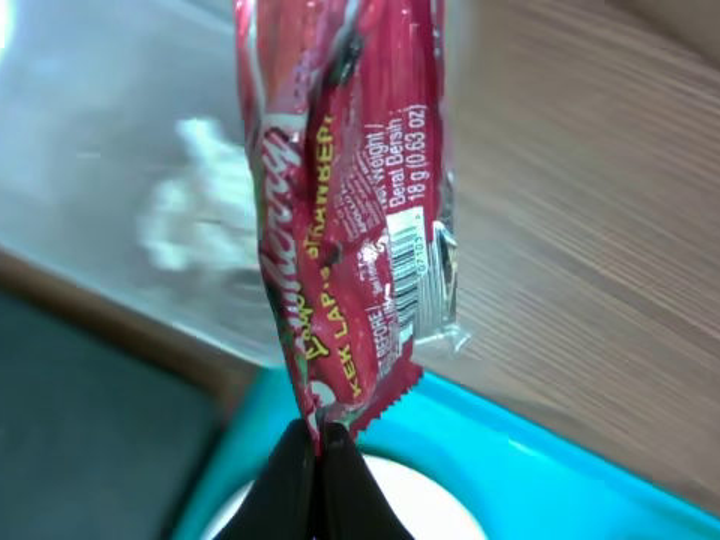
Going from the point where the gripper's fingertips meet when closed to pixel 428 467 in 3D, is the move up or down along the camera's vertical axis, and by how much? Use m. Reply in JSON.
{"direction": "down", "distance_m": 0.093}

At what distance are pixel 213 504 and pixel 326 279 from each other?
0.263 meters

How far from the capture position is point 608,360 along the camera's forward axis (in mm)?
338

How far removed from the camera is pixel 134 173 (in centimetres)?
29.7

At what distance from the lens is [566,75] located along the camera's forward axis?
13.32 inches

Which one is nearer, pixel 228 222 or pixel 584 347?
pixel 228 222

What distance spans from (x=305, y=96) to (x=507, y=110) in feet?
0.932

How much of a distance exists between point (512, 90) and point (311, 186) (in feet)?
0.953

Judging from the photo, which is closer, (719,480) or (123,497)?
(123,497)

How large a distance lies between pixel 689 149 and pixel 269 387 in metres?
0.323

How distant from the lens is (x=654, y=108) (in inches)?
13.61

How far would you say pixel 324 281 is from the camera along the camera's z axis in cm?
9.1

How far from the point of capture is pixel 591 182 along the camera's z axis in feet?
1.114

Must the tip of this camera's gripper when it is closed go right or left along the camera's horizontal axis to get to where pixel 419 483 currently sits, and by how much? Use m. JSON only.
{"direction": "right", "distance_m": 0.045}

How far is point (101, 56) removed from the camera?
29.6cm

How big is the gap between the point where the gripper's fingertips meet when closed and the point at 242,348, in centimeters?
22.0

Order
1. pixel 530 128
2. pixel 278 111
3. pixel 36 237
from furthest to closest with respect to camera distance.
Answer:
1. pixel 530 128
2. pixel 36 237
3. pixel 278 111

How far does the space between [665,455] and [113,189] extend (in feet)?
1.322

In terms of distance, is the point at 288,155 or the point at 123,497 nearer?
the point at 288,155

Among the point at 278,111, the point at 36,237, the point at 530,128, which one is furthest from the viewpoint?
the point at 530,128

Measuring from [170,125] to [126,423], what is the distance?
0.626 feet

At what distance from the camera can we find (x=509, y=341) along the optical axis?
1.082 feet

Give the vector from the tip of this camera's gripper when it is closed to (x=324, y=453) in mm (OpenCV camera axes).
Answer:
(3, -5, -17)

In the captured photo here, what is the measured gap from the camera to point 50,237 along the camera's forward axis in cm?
28.9

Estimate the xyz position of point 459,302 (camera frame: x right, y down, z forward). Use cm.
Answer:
(6.4, 2.1, 32.6)

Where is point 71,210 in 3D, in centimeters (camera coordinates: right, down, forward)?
(-18.2, -3.7, 29.1)

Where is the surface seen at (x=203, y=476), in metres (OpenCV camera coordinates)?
(-0.099, 0.130, 0.299)
